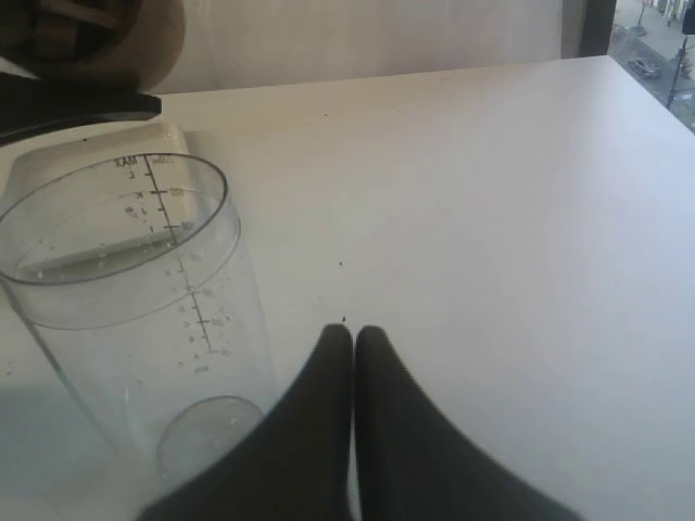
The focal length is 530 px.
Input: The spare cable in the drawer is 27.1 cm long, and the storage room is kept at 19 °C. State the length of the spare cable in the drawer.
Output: 27.1 cm
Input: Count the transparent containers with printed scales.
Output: There is one transparent container with a printed scale.
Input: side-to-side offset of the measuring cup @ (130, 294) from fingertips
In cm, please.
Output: 7.9 left
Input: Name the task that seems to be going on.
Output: Possibly handling a measuring cup
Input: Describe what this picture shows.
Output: A clear measuring cup with printed markings stands on a white table, with a pale tray-like object behind it, a brown rounded object at the top left and dark gripper fingers at the bottom.
